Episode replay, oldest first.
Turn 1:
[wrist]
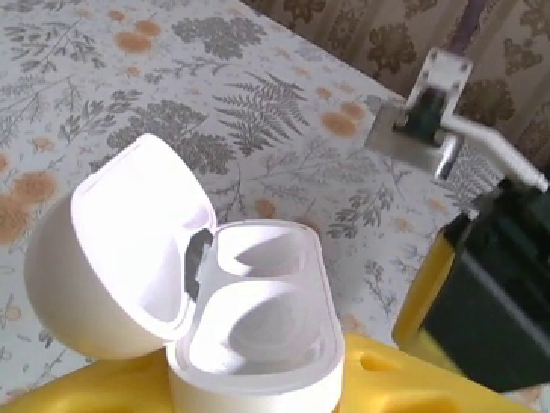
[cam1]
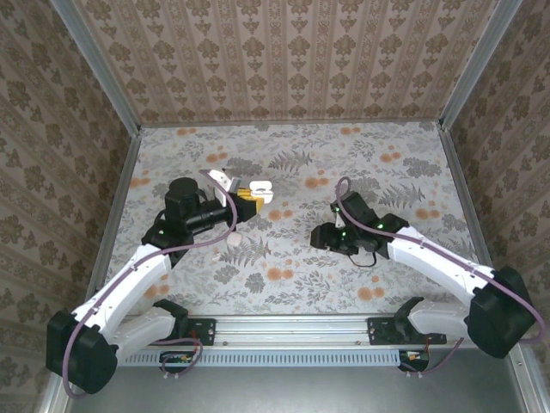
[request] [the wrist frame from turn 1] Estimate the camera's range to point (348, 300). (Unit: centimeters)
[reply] 46.9
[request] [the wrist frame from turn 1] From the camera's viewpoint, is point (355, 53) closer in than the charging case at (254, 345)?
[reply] Nope
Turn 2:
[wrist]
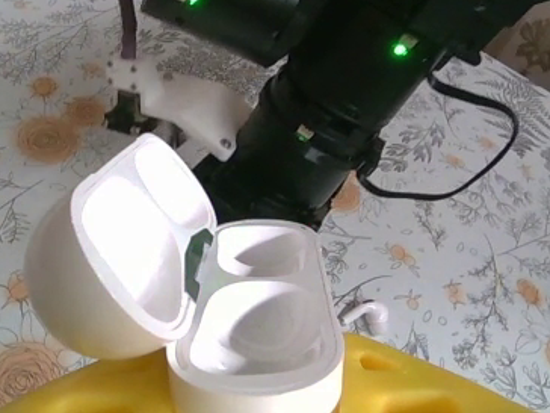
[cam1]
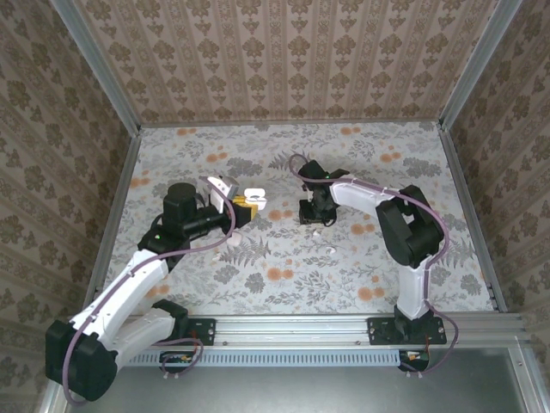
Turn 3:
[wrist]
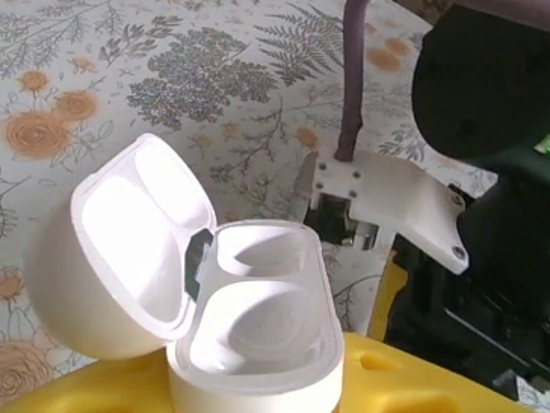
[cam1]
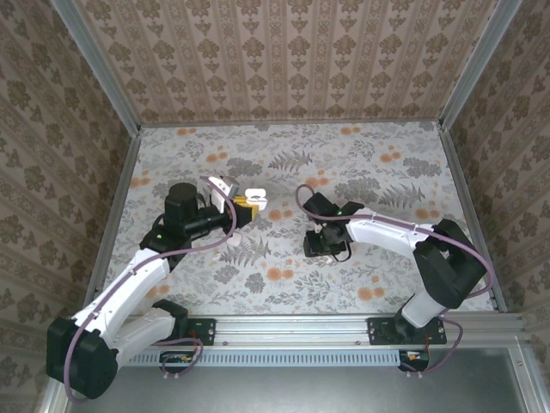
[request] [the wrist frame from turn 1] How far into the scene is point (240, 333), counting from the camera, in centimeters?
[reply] 7.5
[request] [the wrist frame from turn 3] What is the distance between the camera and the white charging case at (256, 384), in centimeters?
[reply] 6.5
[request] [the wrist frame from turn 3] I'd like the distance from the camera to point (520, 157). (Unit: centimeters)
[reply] 16.6
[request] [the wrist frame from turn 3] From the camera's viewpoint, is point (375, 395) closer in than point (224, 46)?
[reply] Yep
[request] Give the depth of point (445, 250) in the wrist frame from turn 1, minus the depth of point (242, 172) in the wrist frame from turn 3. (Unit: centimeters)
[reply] -13.6
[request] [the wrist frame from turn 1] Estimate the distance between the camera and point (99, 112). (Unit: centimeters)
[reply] 51.9
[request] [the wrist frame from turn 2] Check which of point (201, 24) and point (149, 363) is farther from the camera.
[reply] point (201, 24)
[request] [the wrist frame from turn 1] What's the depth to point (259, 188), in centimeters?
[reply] 52.3
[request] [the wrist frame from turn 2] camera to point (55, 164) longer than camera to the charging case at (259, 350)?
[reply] Yep
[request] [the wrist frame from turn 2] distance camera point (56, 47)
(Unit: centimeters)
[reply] 47.0
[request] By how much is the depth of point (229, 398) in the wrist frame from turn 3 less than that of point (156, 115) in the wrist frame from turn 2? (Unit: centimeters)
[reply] 22.8
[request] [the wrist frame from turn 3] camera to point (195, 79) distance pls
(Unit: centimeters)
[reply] 49.3
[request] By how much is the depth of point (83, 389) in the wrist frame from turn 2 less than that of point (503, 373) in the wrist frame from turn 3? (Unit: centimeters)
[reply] 17.0
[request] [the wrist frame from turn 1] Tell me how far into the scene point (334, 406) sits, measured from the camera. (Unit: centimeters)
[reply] 6.9
